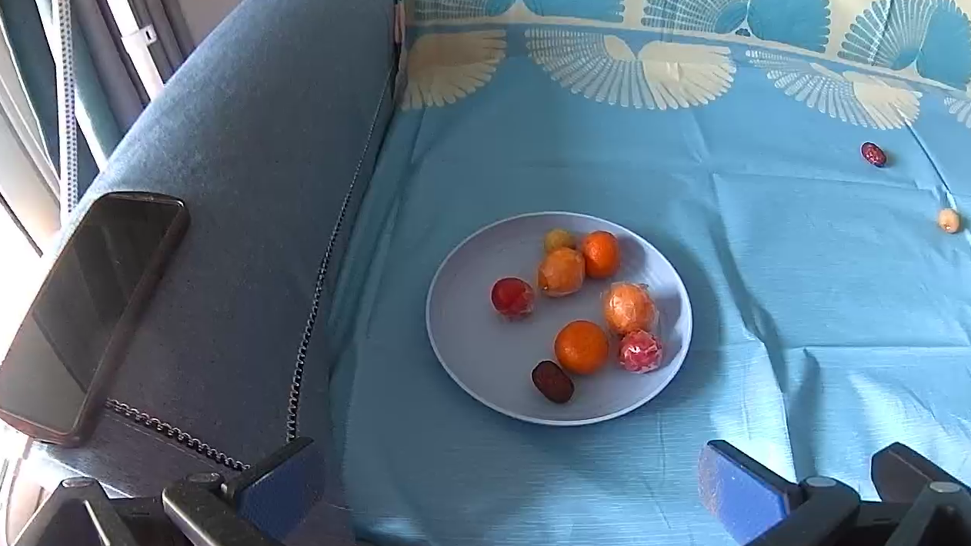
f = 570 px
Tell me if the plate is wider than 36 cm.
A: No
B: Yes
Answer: A
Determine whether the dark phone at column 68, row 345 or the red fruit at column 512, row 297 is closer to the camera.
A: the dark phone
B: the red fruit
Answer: A
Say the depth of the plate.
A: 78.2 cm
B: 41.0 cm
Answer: B
